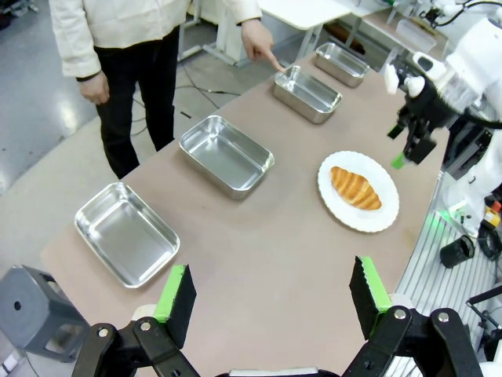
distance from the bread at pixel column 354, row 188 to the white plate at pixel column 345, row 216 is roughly 7.1 centimeters
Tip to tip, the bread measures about 14.3 centimeters.
